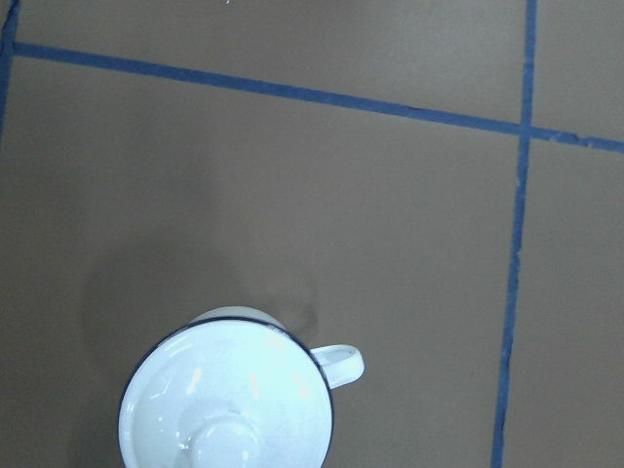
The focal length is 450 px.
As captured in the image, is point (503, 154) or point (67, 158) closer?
point (67, 158)

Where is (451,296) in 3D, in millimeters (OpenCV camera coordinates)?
(111, 48, 361)

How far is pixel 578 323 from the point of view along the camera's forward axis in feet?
1.23

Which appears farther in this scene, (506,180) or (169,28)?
(506,180)

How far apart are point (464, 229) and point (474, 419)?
0.15 m

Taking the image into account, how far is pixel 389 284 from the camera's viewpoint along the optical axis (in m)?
0.35

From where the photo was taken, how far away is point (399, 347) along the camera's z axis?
35.3cm

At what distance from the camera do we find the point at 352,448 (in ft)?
1.13

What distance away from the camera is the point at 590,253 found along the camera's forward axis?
1.241 ft

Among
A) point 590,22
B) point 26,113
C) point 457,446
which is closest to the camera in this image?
point 26,113

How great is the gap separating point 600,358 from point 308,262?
0.26 metres

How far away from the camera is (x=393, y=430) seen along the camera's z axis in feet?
1.15

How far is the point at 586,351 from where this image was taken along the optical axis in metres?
0.38

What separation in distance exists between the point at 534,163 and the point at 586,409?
20.8 centimetres

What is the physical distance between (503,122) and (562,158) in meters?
0.06

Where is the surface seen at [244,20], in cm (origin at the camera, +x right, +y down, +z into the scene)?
(-5.2, -16.4, 34.4)

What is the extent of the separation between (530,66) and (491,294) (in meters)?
0.19

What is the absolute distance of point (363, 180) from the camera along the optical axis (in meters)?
0.35

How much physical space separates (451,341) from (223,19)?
0.998 ft

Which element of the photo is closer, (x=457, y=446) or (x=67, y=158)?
(x=67, y=158)

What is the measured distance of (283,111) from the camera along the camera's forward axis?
0.35 m

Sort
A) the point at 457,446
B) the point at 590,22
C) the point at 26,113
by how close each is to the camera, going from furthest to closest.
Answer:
the point at 590,22 > the point at 457,446 > the point at 26,113

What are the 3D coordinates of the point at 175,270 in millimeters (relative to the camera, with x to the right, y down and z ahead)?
(-100, 25, 331)
